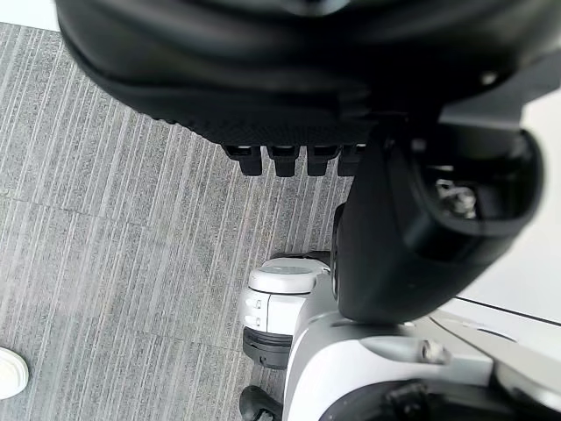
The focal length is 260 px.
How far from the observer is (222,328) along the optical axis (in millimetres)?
601

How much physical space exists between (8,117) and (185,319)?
0.614 meters

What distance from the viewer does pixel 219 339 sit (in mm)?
600

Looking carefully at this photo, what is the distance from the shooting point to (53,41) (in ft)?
1.978

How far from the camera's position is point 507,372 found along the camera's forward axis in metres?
0.090

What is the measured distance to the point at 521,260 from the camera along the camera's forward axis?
0.368m

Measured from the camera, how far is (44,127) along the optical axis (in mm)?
591

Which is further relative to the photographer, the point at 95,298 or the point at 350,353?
the point at 95,298

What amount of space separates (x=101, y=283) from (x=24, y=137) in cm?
37.7

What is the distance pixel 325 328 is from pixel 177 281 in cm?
54.9

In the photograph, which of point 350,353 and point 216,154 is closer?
point 350,353

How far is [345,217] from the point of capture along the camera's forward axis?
0.273 feet

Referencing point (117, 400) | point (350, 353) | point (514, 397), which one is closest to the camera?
point (514, 397)

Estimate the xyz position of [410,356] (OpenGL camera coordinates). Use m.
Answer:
(0.046, -0.051, -0.101)

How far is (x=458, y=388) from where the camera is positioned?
9.2 centimetres

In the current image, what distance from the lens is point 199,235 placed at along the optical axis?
60.6 centimetres

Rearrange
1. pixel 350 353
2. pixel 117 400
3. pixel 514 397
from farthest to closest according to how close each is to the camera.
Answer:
pixel 117 400
pixel 350 353
pixel 514 397

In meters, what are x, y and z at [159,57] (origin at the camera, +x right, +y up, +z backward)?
(-0.021, 0.026, -0.042)

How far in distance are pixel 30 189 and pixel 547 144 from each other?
96.7 cm

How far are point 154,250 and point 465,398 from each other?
0.631 metres

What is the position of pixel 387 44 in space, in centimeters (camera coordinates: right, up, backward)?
(1.4, 2.7, -4.0)

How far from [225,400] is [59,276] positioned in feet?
1.517
